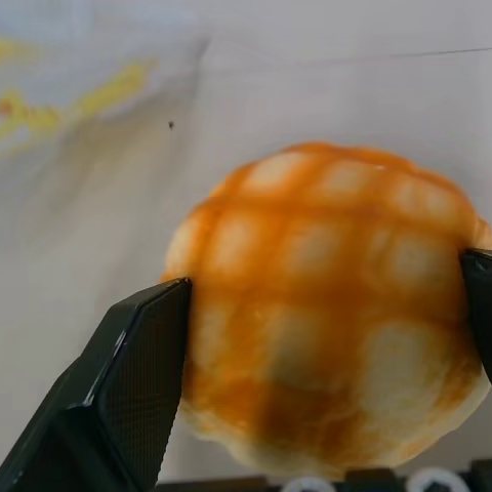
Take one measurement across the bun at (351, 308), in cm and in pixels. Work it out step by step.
Physical span ~ 6.1 cm
Endpoints: (189, 334), (464, 291)
Span in the image = sqrt((464 - 189)**2 + (334 - 291)**2) = 278 px
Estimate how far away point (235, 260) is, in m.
0.088
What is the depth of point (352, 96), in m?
0.154
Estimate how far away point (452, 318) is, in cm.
8.5
